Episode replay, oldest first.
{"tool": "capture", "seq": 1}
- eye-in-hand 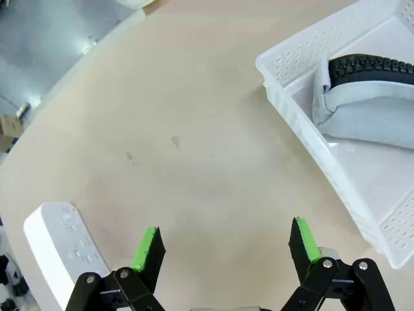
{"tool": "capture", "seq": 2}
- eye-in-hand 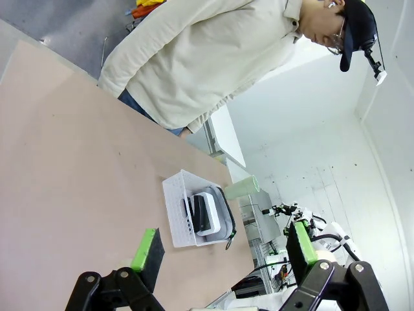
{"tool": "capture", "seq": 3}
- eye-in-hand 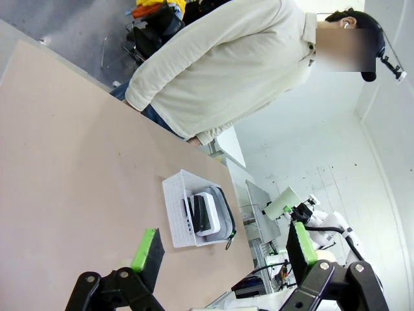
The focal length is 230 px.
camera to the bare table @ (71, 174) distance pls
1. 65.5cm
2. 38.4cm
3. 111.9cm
2
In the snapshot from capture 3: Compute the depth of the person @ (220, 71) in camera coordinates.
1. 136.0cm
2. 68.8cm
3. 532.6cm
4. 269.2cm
2
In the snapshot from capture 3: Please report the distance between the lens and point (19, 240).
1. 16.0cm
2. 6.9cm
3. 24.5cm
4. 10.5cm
3
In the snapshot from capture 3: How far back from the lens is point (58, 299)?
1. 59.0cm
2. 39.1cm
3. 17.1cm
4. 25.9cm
4
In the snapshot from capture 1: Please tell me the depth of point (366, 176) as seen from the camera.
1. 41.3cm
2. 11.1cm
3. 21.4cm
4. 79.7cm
3
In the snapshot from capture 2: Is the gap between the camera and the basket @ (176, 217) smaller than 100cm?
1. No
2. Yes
2
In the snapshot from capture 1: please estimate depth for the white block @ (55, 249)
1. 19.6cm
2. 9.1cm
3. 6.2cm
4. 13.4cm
1
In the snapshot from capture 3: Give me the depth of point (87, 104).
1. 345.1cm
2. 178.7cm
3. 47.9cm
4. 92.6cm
3
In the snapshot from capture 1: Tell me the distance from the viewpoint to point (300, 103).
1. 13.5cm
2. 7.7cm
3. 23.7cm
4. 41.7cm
3
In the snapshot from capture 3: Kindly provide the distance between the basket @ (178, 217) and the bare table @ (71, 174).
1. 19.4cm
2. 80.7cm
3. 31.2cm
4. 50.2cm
3
